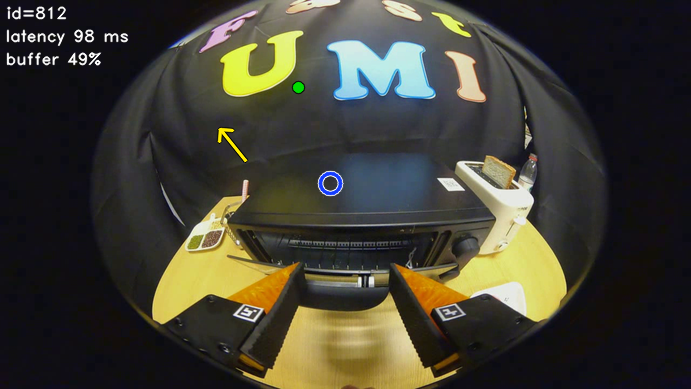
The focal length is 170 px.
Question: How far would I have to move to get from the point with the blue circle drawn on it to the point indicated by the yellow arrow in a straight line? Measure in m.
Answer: 0.523 metres

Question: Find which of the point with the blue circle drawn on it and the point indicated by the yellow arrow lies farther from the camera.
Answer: the point indicated by the yellow arrow

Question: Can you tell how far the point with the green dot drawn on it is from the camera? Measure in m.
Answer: 0.407 metres

